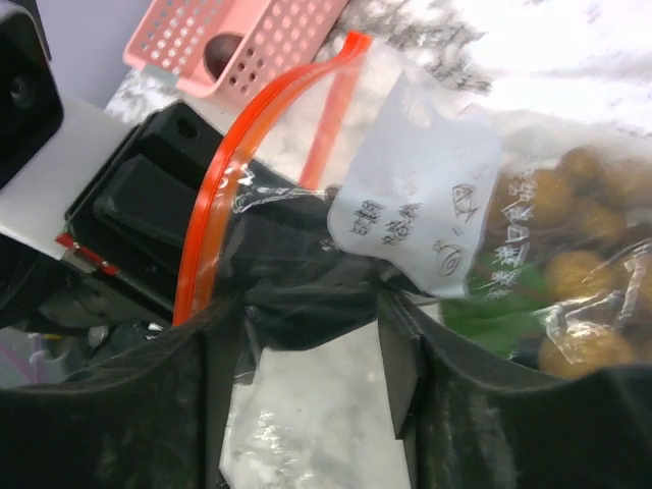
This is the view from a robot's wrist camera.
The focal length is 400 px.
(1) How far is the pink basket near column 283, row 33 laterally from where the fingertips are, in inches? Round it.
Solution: left by 1 inch
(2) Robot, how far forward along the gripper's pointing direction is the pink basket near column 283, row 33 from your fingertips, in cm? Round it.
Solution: 31 centimetres
